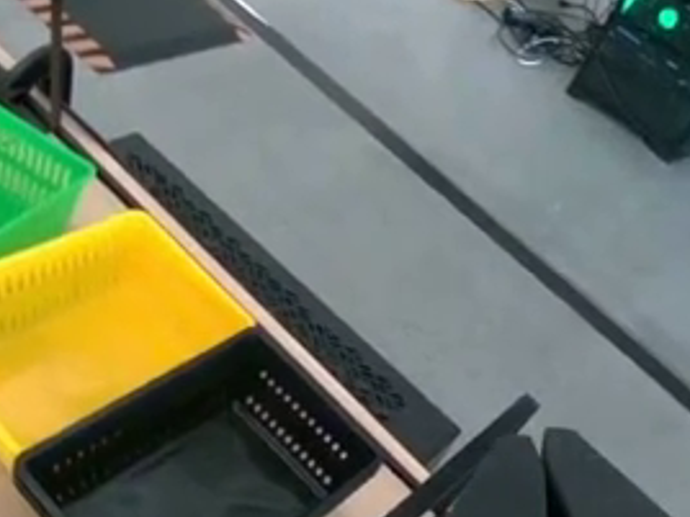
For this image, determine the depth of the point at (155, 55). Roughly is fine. 2.31m
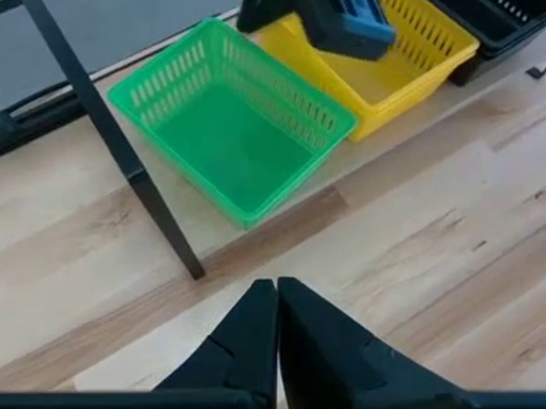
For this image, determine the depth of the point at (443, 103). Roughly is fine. 0.42m
